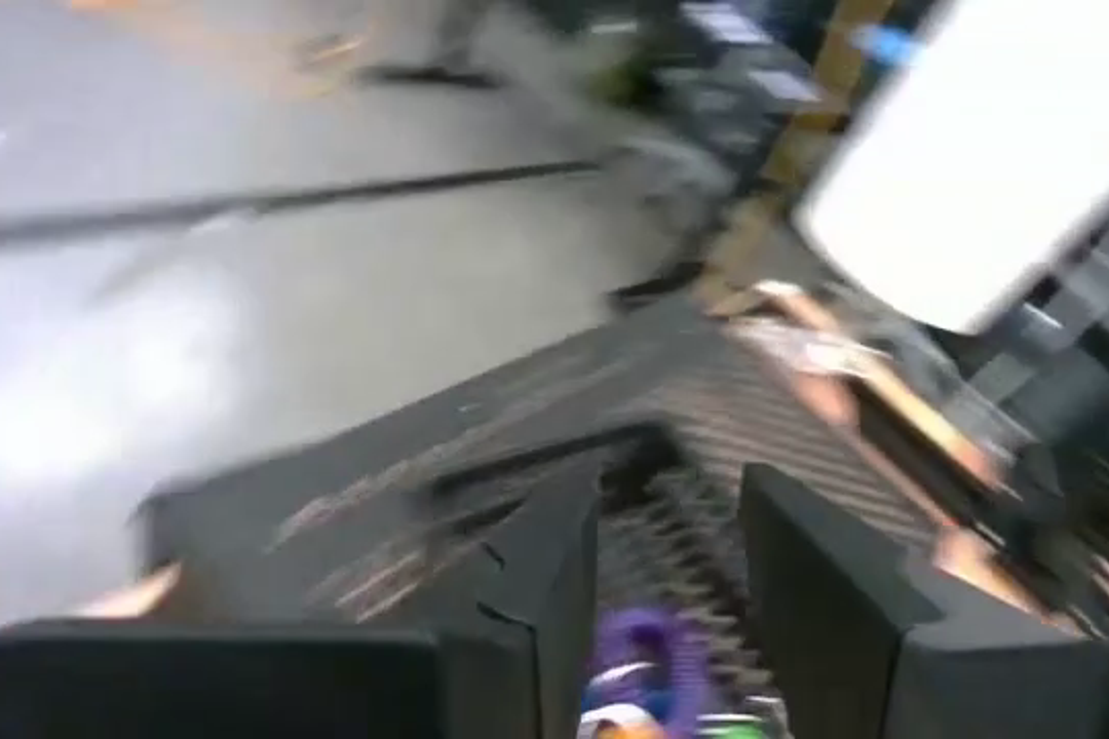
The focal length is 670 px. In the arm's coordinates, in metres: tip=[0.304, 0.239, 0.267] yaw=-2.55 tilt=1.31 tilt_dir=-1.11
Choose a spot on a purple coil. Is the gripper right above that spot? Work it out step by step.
Purple coil: pixel (641, 629)
Spot straight below the gripper: below the image
Error right in the image ≈ 0.075 m
Error up in the image ≈ 0.080 m
Image right, in the arm's axes = (cos(yaw), sin(yaw)) = (cos(-2.55), sin(-2.55)) = (-0.830, -0.558)
Image up, in the arm's axes = (-sin(yaw), cos(yaw)) = (0.558, -0.830)
Move = error right × image right + error up × image up = 0.075 × (-0.830, -0.558) + 0.080 × (0.558, -0.830) = (-0.018, -0.108) m
New position = tip + move = (0.304, 0.239) + (-0.018, -0.108) = (0.286, 0.131) m
Length of the move = √((-0.018)² + (-0.108)²) = 0.109 m
Lined up (within 0.02 m)? 0.109 ≥ 0.02, so no
